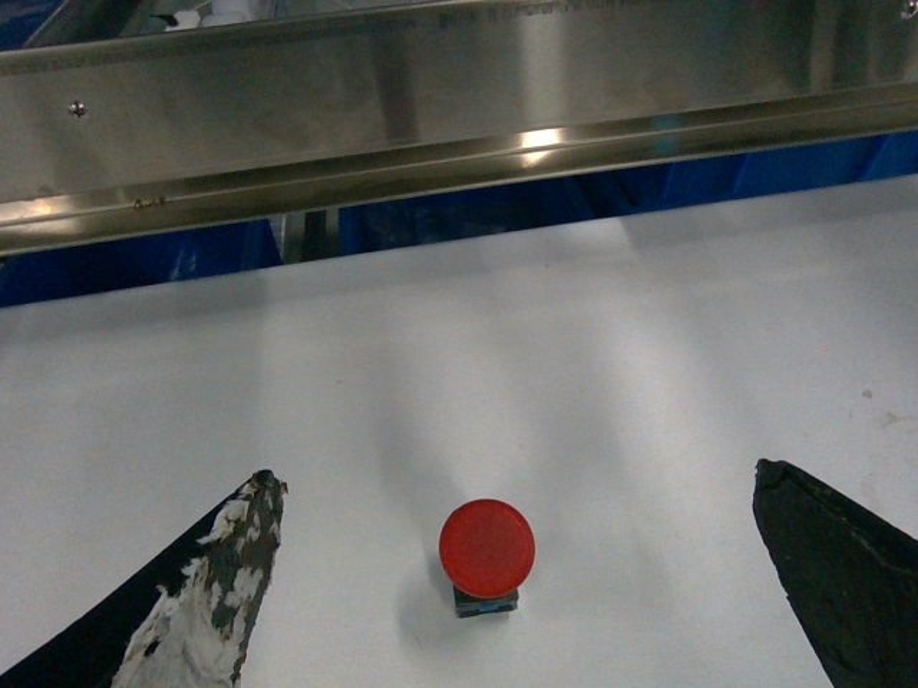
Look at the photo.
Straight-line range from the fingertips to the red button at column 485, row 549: 137 millimeters.
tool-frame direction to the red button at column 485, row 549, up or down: Down.
